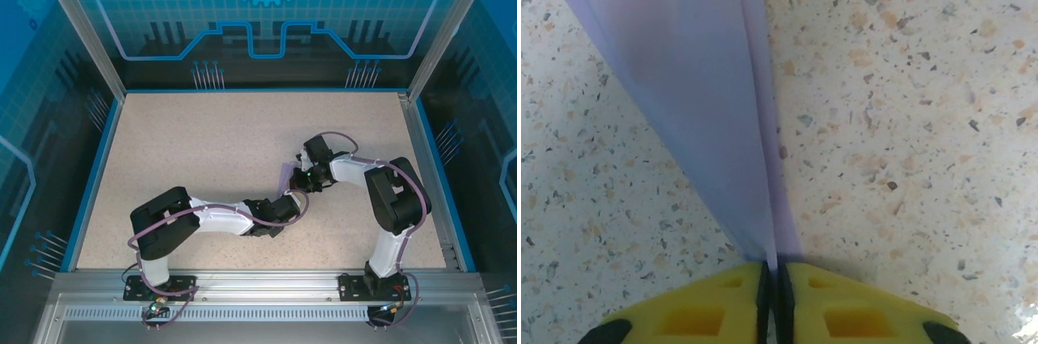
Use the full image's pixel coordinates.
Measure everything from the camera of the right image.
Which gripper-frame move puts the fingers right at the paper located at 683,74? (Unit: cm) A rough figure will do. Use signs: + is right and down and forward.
(-3, -4, +3)

